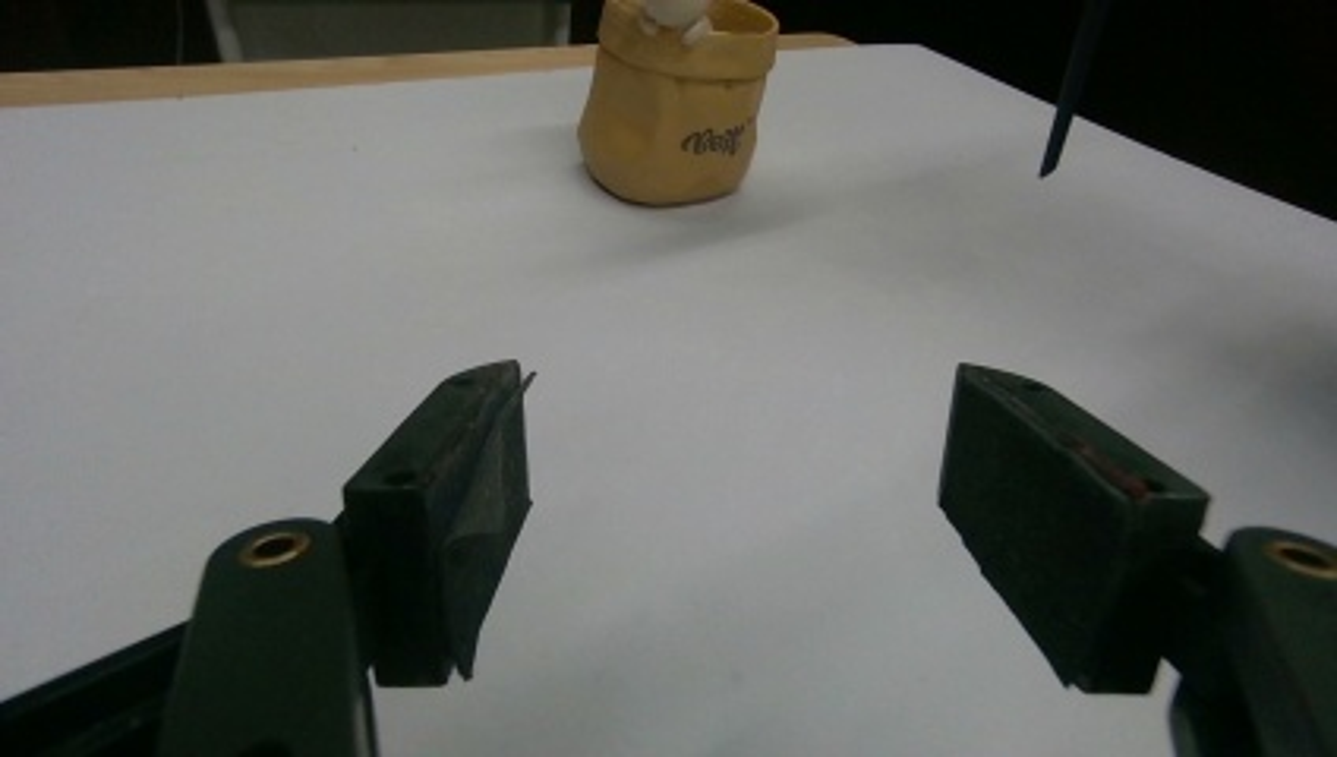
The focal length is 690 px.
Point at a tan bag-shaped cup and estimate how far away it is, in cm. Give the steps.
Location: (666, 134)
Edges: (595, 81), (755, 115)
Span in pixels = sqrt((755 - 595)^2 + (115 - 81)^2) = 164 px
True span ≈ 7.4 cm
Distance = focal length * true span / span in pixels = 690 * 7.4 / 164 = 31.1 cm
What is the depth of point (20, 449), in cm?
17.3
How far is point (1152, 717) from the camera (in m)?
0.17
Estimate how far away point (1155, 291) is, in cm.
34.4
